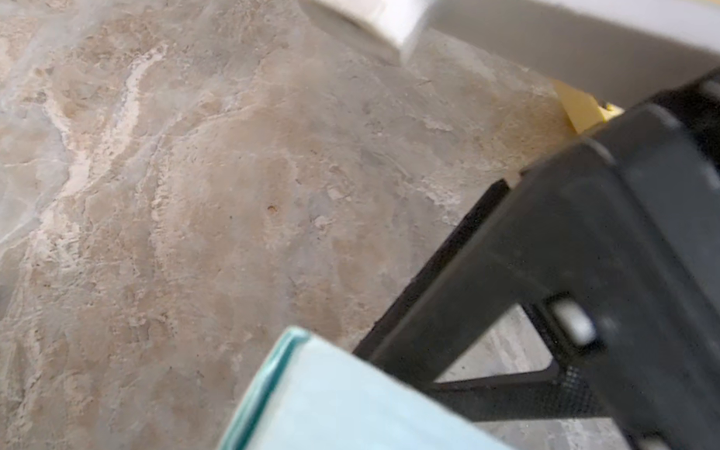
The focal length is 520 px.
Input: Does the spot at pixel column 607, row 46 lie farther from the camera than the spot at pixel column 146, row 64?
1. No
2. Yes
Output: 1
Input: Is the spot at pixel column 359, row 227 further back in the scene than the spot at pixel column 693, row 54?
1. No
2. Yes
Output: 2
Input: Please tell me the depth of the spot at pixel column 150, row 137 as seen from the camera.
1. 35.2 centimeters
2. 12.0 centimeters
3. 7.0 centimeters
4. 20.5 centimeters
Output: 4
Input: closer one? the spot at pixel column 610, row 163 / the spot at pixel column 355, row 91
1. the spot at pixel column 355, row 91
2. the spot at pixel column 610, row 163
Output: 2
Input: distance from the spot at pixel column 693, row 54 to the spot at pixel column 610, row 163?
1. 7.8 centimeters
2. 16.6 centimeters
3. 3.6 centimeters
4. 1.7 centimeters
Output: 3
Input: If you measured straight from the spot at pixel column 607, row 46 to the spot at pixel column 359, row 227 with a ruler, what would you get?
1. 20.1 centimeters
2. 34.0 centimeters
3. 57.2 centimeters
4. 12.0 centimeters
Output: 4
